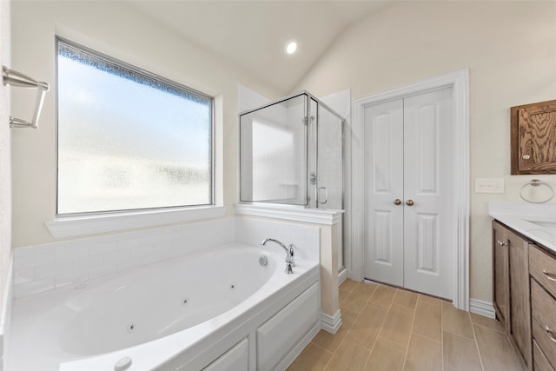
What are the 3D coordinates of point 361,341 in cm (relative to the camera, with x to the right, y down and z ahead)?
(59, 110, 153)

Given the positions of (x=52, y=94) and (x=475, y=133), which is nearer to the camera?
(x=52, y=94)

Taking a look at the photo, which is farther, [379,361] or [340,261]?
[340,261]

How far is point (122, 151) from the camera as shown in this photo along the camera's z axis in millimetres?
1641

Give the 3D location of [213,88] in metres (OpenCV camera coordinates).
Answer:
(-0.64, -0.96, 2.13)

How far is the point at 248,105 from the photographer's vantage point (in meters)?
2.49

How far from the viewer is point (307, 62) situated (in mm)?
2713

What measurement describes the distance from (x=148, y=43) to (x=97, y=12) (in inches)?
12.2

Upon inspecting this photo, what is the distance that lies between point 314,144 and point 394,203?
1.08m

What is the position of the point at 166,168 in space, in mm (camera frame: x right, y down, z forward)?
(-990, -154, 1920)

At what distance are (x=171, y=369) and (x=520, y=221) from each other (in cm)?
212

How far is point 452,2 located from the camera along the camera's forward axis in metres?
1.92

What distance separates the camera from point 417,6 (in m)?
2.11

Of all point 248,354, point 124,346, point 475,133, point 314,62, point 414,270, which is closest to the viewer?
point 248,354

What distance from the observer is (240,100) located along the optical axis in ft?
7.80

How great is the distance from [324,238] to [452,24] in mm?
2211

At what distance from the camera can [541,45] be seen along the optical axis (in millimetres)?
1585

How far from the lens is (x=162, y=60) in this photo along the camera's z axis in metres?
1.75

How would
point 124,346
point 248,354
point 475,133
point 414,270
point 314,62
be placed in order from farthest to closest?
point 314,62
point 414,270
point 475,133
point 124,346
point 248,354

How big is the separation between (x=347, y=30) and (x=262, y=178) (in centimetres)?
203

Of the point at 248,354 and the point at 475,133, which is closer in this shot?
the point at 248,354

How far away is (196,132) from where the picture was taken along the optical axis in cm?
215

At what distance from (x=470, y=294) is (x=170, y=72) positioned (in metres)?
3.16
